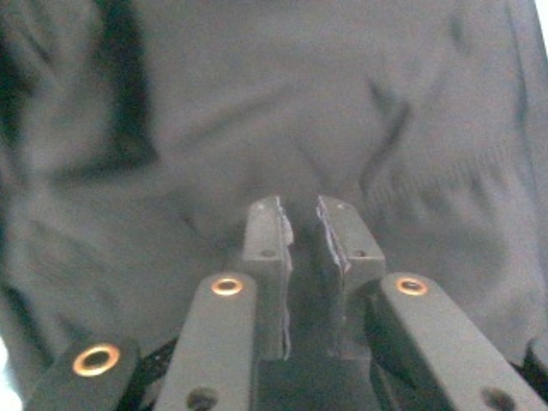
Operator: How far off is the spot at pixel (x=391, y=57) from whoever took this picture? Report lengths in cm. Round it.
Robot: Roughly 14 cm from the viewpoint.
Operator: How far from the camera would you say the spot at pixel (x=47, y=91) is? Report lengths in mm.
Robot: That's 129 mm.
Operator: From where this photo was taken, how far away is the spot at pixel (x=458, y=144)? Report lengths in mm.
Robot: I'd say 146 mm.
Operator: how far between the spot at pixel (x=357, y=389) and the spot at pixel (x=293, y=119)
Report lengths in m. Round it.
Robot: About 0.10 m apart.
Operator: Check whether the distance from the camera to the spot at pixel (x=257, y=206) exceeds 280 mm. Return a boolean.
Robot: false
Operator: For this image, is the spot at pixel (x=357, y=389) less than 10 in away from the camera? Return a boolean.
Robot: true
